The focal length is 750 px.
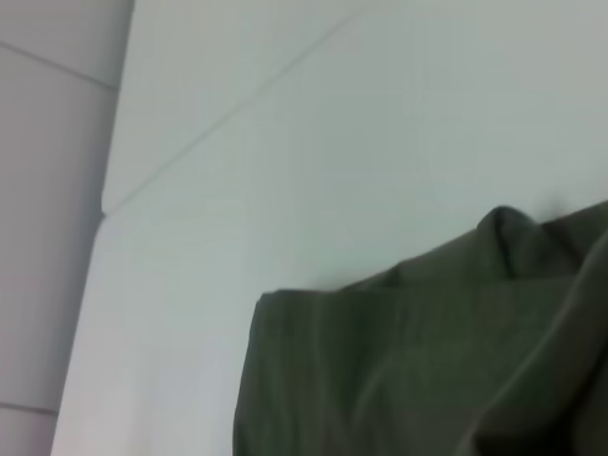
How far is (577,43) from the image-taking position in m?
0.30

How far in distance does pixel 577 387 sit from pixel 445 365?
0.197 ft

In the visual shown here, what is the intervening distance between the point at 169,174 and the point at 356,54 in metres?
0.29

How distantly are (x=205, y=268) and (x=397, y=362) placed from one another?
300 mm

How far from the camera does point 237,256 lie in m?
0.53

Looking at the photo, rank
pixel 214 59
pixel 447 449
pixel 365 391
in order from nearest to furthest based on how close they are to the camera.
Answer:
pixel 447 449 < pixel 365 391 < pixel 214 59

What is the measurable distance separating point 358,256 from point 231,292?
0.15m

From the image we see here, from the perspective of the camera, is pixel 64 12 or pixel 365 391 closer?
pixel 365 391

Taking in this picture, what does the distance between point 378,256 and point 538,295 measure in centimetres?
13.9

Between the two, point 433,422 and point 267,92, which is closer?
point 433,422

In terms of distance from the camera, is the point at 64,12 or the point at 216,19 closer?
the point at 216,19

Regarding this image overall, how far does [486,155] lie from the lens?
334mm

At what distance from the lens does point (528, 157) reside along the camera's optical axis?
0.31m

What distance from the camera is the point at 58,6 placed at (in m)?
0.94

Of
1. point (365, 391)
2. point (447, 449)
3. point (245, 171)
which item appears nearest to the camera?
point (447, 449)

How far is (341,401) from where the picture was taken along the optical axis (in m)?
0.31

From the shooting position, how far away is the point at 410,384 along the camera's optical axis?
283 mm

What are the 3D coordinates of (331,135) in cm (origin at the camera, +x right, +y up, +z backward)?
(1.7, 5.7, -45.9)

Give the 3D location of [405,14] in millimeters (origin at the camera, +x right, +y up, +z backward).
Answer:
(58, 121, -423)

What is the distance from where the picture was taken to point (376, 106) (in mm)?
424

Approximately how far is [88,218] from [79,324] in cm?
15.3

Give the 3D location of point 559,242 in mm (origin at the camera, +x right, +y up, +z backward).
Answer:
(90, -5, -264)

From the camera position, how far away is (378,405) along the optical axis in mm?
292
